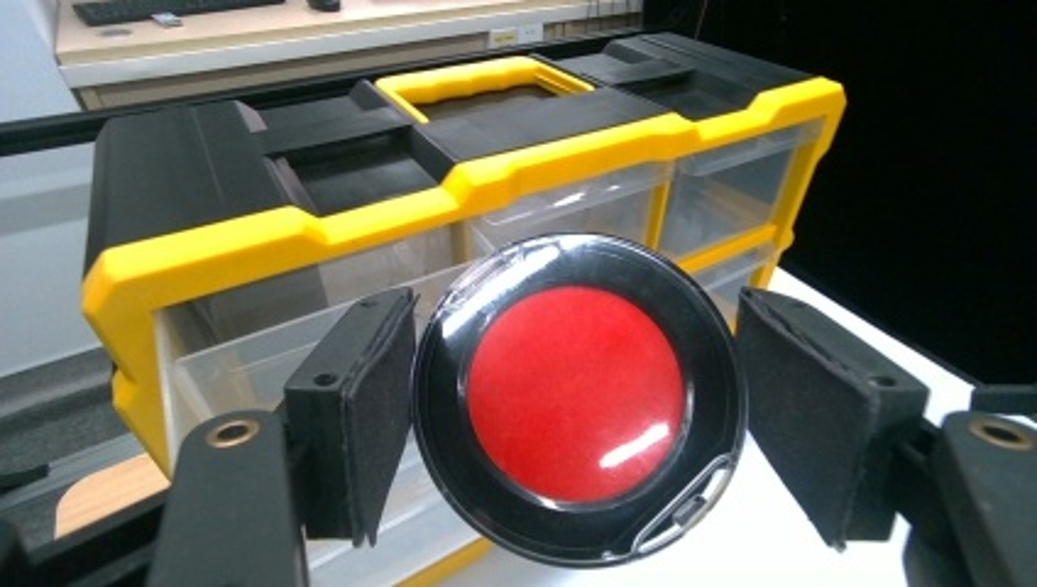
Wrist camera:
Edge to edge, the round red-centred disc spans 3.4 cm.
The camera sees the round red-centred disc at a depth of 8.3 cm.
